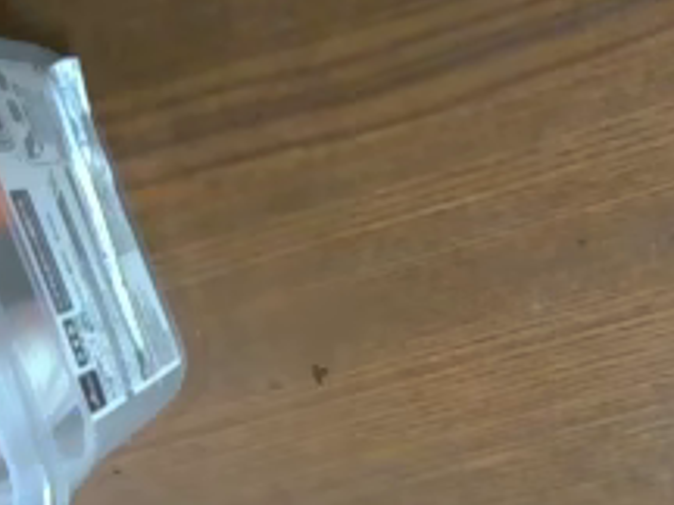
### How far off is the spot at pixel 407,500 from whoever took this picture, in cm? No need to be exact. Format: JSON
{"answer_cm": 31}

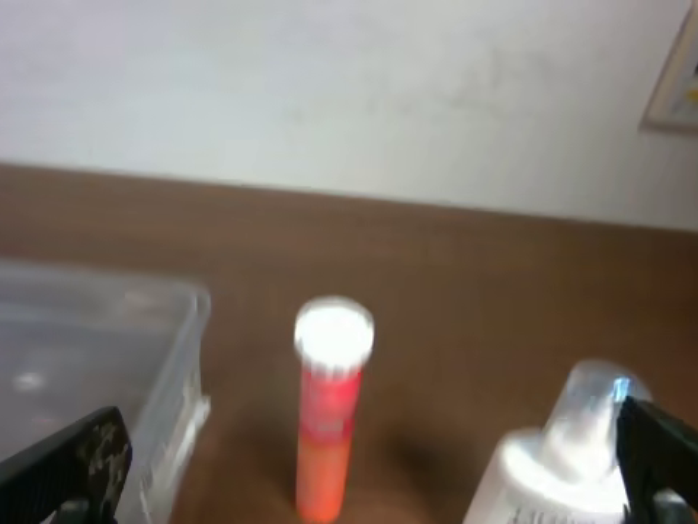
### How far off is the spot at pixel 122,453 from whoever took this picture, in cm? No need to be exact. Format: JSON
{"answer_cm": 9}

